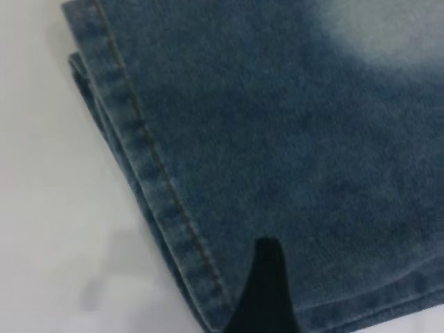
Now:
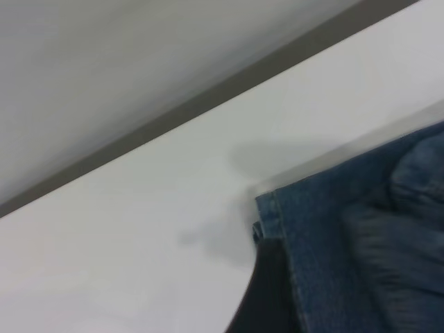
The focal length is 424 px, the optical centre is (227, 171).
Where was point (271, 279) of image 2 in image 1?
on the gripper
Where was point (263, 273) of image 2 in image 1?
on the gripper
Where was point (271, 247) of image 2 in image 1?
on the gripper
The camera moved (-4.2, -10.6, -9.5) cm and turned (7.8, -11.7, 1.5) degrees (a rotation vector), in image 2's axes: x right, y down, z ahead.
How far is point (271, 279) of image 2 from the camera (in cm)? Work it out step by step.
Same point in image 1: it moves with the camera, so can't triangulate
Depth ≈ 10.0 cm
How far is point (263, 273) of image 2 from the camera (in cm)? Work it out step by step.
Same point in image 1: it moves with the camera, so can't triangulate
Depth ≈ 10.3 cm
